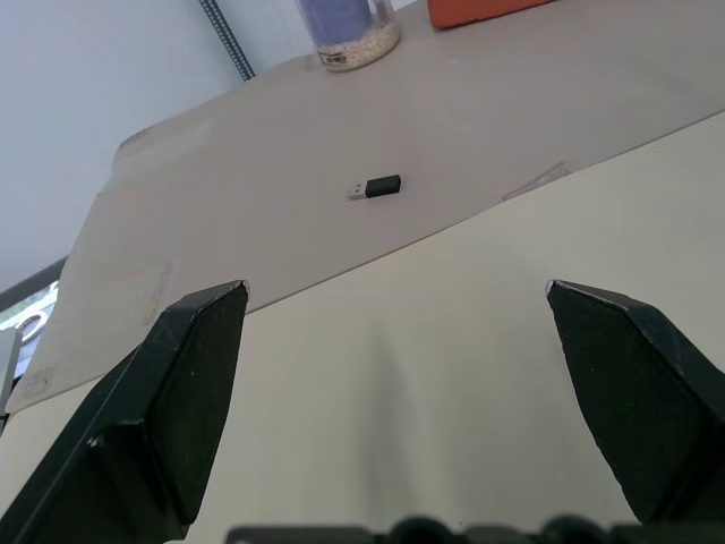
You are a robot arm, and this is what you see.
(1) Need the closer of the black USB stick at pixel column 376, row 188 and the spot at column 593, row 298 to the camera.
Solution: Should be the spot at column 593, row 298.
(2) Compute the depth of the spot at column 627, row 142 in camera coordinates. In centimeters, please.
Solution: Somewhere near 21.2 centimeters.
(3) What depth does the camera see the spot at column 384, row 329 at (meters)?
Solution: 0.188 meters, roughly.
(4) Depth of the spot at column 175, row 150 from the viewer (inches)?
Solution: The camera is 17.4 inches from the spot at column 175, row 150.
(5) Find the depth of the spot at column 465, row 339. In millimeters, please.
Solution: The depth is 168 millimeters.
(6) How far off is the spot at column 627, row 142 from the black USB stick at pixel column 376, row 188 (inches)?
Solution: roughly 5.0 inches
